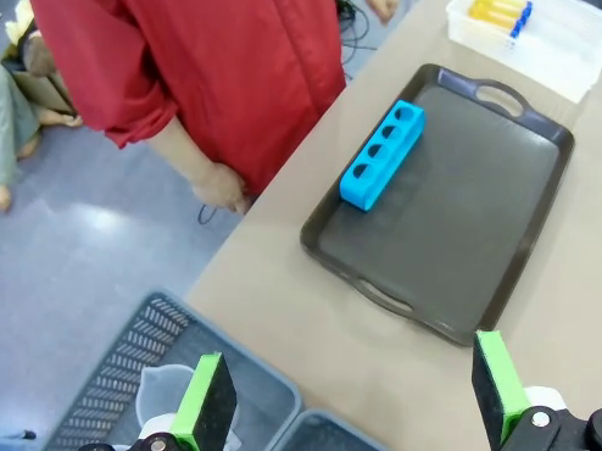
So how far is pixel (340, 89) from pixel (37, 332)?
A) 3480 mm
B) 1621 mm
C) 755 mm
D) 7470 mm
B)

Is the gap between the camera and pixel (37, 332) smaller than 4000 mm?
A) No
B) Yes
B)

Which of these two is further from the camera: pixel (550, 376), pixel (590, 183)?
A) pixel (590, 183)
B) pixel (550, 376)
A)

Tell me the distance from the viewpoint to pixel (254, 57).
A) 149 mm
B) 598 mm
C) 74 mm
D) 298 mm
B)

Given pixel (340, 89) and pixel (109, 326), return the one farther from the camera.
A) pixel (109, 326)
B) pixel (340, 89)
A)

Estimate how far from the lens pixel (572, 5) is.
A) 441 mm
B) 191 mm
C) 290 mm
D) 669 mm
D)

